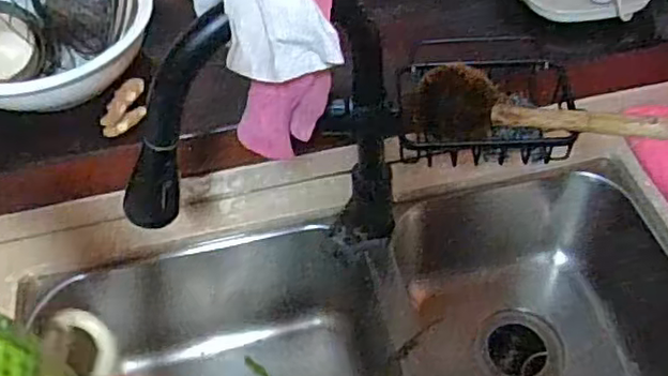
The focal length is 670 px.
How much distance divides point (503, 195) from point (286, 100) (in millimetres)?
517

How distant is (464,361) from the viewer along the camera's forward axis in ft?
3.01

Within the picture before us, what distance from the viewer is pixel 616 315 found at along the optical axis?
85.3cm

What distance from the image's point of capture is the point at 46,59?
0.73 meters

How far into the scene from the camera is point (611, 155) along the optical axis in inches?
32.74

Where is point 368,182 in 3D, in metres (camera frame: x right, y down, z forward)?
(0.038, -0.008, 0.719)

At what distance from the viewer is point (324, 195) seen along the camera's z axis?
820mm

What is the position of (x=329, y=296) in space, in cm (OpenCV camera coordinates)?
(-0.5, 13.5, 87.9)

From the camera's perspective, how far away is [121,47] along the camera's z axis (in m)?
0.75

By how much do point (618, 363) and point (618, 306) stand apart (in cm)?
7.1

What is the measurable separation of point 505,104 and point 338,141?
16.8 centimetres

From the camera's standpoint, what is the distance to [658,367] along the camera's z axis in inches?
31.53

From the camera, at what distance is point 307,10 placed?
472mm

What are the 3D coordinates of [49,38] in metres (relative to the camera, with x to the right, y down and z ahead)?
(-0.309, -0.165, 0.729)

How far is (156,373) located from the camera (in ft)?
3.00
